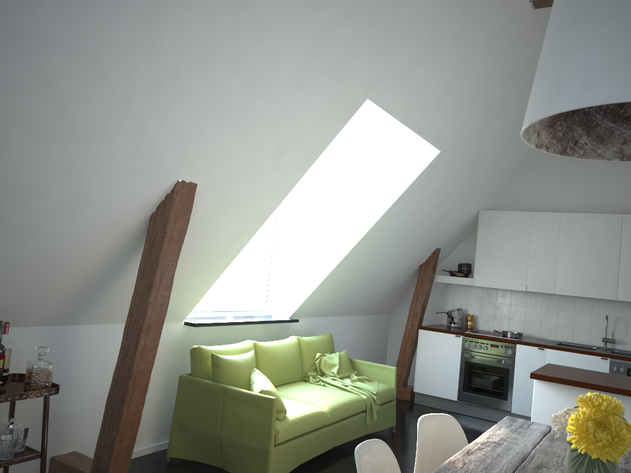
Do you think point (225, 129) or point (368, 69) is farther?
point (368, 69)

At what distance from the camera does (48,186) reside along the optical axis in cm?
253

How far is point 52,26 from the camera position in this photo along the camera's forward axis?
203 cm

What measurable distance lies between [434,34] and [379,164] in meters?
1.69

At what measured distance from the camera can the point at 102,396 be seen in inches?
142

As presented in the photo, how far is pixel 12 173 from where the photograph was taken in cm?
237

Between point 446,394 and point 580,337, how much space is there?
166 centimetres

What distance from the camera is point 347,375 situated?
513cm

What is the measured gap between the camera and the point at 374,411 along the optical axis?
4647 mm

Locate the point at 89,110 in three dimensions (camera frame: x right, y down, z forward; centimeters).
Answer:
(-98, -55, 237)

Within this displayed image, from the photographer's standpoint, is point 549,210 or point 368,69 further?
point 549,210

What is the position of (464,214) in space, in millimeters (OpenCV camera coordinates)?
(1735, -254, 6344)

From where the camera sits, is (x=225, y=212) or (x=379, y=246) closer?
(x=225, y=212)

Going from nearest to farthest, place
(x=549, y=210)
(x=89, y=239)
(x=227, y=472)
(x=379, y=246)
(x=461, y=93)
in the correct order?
(x=89, y=239) → (x=227, y=472) → (x=461, y=93) → (x=379, y=246) → (x=549, y=210)

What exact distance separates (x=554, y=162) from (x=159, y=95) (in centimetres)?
542

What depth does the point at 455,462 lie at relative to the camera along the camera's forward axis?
6.68ft

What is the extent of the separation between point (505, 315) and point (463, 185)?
6.51 feet

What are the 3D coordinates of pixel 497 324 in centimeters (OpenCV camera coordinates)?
(224, 108, 673)

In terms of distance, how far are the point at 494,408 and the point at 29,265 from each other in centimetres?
494

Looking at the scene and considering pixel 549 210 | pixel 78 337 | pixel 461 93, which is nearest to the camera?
pixel 78 337

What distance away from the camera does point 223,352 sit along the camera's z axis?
4.06m

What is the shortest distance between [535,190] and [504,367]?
2215 mm

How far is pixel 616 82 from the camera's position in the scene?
4.65ft
